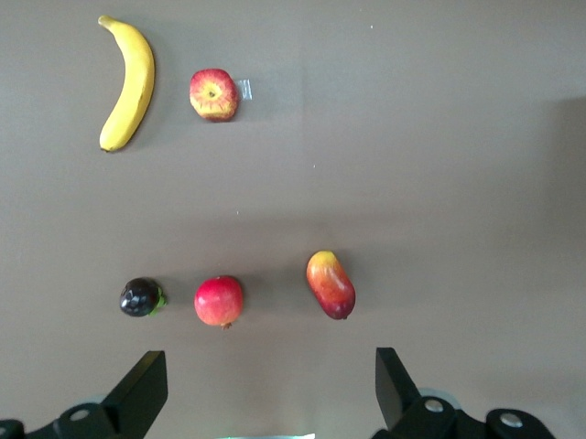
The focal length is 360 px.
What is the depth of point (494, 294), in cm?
63.1
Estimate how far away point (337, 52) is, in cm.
53.3
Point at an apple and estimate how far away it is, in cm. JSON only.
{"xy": [212, 89], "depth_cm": 48.6}
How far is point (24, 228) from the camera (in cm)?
58.0
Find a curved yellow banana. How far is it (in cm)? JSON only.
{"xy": [123, 123], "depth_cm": 51.7}
